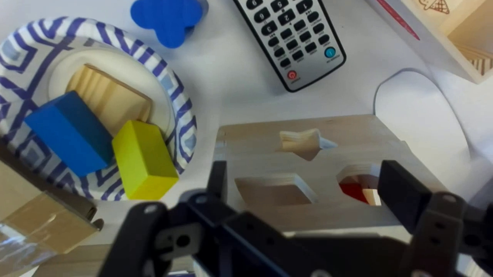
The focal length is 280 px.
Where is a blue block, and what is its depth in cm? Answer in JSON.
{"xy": [64, 122], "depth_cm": 20.2}
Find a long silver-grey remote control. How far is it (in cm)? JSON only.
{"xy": [290, 24], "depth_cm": 19.1}
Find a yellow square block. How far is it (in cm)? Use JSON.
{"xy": [146, 167], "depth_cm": 19.8}
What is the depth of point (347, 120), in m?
0.235
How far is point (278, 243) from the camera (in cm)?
8.5
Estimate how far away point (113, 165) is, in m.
0.244
